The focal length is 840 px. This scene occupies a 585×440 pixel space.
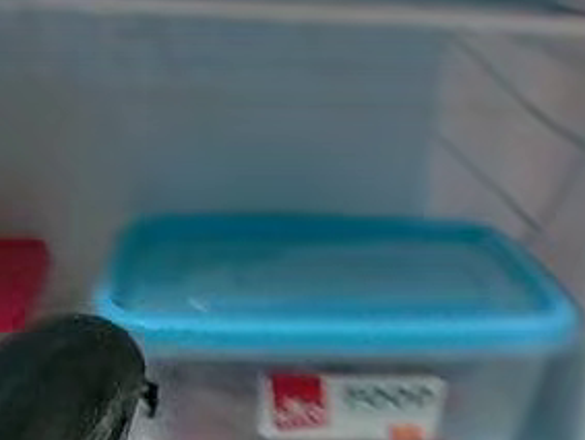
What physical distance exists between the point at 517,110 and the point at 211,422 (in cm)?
21.7

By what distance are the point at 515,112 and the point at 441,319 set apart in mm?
147

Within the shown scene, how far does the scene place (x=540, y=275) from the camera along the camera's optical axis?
0.356m

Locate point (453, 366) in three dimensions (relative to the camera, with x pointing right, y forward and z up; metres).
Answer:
(0.062, 0.315, -0.057)

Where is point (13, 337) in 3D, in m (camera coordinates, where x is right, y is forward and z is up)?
(-0.029, 0.088, -0.012)

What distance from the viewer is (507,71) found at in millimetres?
409

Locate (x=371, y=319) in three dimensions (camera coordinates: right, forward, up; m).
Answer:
(0.030, 0.312, -0.038)

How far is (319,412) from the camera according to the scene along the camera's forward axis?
1.051 ft

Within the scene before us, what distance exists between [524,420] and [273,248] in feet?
0.438

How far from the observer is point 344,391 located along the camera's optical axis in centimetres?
31.6

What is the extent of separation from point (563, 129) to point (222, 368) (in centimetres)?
19.3

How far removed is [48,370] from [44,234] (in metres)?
0.360

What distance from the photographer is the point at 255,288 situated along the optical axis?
1.109 feet

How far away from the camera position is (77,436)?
81mm

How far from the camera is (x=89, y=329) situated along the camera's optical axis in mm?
93

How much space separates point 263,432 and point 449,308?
88mm

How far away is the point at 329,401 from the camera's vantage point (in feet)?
1.045

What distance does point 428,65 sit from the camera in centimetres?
41.2
